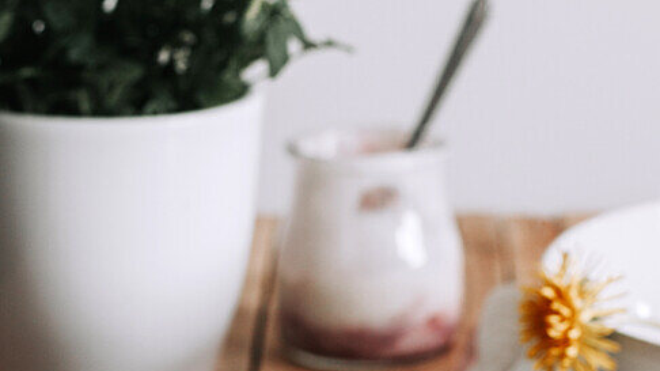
estimated depth of the glass jar (inches) = 33.5
front-most of the yellow flower, the metal spoon at (451, 64) = yellow flower
dist the glass jar at (370, 253) to the yellow flower at (568, 325) (inches) = 7.5
the glass jar_width (inches) = 2.5
